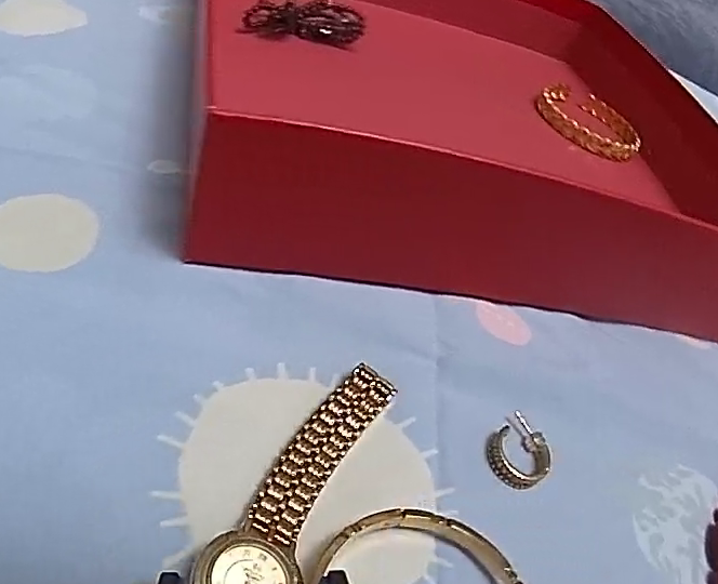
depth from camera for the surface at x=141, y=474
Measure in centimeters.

13.1 centimeters.

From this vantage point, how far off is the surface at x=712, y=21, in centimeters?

106.3 centimeters.

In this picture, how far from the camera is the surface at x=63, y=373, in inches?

5.6 inches.

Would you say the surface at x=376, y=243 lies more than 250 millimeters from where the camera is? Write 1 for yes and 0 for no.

0

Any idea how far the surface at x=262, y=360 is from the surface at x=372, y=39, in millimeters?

223 millimeters.

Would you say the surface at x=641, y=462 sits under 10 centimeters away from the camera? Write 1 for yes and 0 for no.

0

